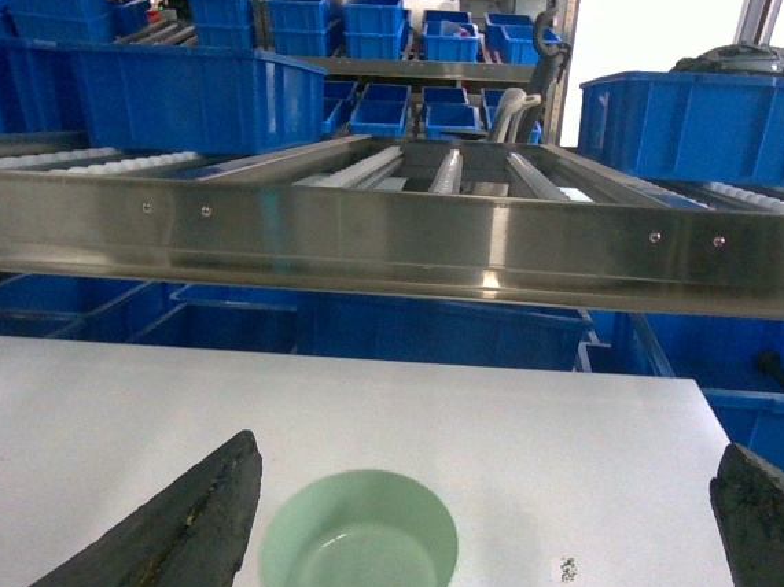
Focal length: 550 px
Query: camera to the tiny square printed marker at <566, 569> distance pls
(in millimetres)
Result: About 380mm.
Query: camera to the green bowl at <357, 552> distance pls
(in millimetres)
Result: About 383mm.
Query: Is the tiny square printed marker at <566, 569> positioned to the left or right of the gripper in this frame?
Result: Right.
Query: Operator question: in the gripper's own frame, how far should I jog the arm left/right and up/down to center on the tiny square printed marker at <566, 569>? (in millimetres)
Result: 77mm to the right, 265mm down.
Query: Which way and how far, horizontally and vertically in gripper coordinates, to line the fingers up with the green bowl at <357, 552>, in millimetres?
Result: 67mm to the left, 256mm down.
